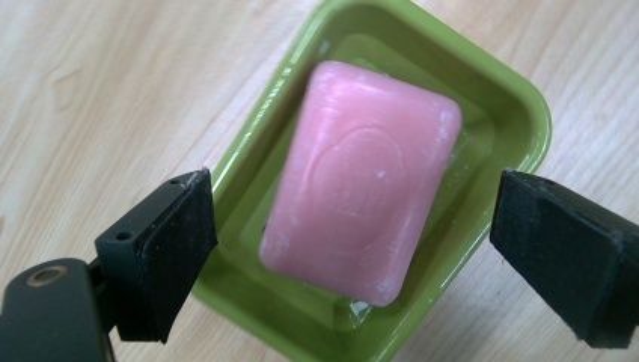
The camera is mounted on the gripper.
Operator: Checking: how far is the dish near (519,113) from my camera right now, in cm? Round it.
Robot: 11 centimetres.
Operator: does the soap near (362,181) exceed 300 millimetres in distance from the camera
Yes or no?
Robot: No.
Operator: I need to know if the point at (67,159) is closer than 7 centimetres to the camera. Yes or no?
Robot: No.
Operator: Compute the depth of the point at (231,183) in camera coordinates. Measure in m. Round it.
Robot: 0.12 metres.
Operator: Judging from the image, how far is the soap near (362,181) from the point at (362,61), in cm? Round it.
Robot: 6 centimetres.
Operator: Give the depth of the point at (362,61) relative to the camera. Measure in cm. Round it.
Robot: 13 centimetres.
